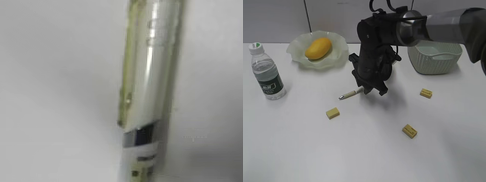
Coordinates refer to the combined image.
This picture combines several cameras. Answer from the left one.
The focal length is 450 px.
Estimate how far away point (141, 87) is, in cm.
13.0
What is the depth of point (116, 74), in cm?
13.5
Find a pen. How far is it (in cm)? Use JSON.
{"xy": [147, 113], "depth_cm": 13.1}
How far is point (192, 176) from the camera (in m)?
0.14
